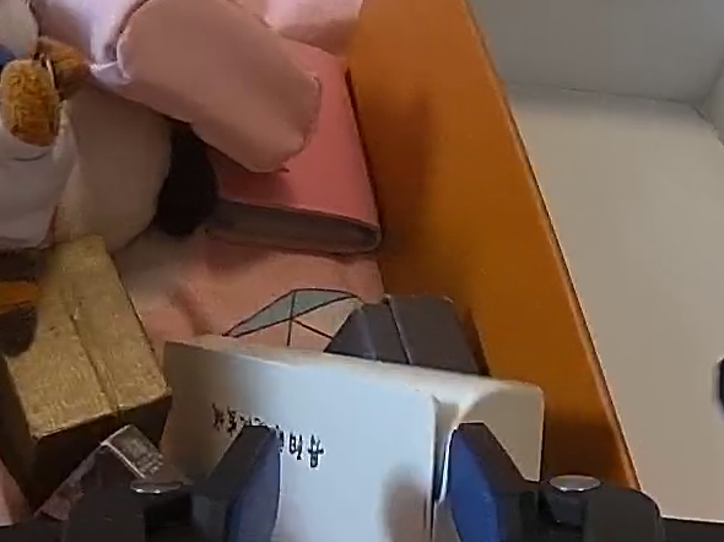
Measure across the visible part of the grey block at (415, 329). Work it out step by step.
Real size ≈ 3.8 cm
Edges: (345, 319), (475, 339)
Size in pixels = √((475 - 345)² + (339 - 319)²) = 132 px
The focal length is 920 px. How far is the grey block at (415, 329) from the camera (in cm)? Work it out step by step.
Distance from the camera = focal length × real size / size in pixels = 920 × 3.8 / 132 = 26.5 cm
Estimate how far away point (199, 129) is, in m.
0.290
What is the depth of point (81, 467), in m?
0.230
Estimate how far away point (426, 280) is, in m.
0.318
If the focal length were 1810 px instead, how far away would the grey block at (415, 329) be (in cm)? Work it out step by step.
Distance from the camera = focal length × real size / size in pixels = 1810 × 3.8 / 132 = 52.1 cm
